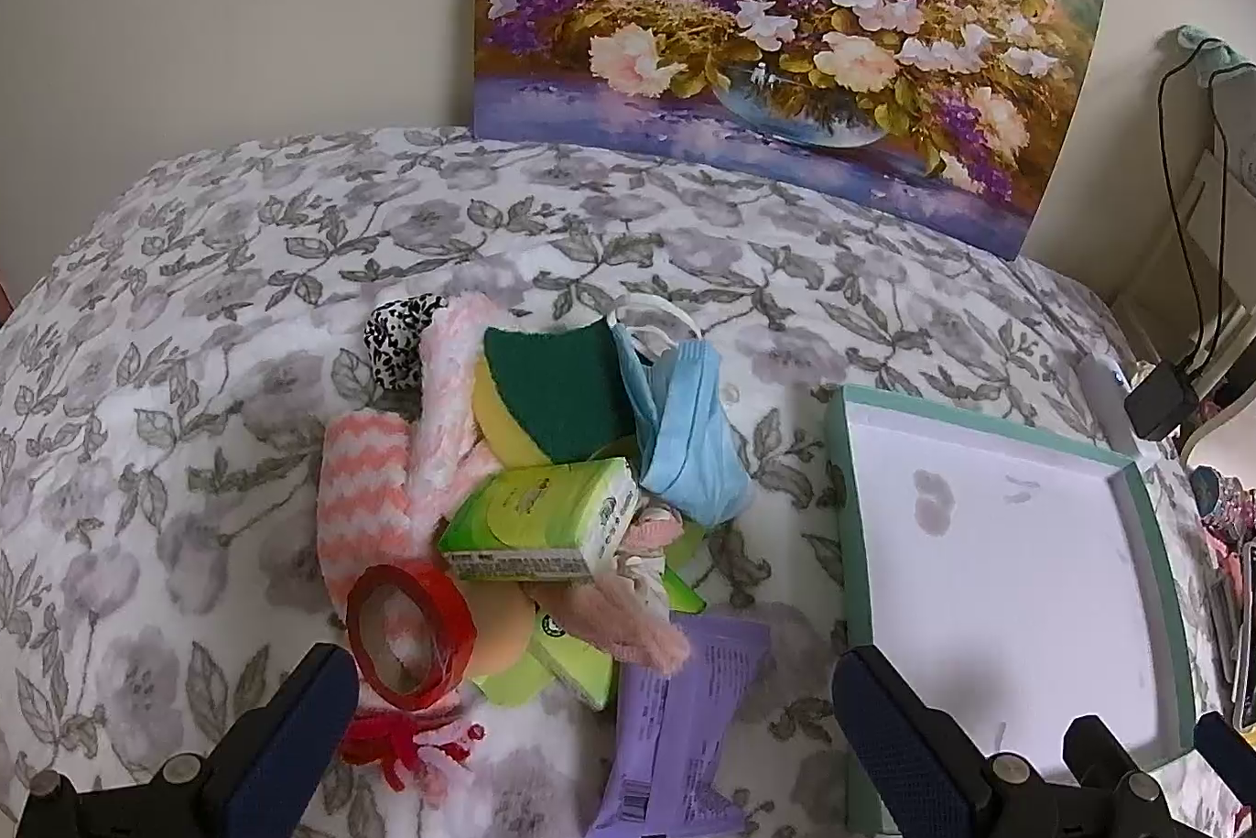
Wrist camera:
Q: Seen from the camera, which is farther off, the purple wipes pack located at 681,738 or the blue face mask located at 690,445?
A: The blue face mask is the farther one.
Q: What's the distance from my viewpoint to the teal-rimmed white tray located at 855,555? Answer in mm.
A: 245 mm from the camera.
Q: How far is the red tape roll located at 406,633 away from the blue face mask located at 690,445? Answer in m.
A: Looks like 0.13 m.
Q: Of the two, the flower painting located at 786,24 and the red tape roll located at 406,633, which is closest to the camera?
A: Going with the red tape roll.
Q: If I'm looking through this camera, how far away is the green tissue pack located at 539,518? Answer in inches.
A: It's 8 in away.
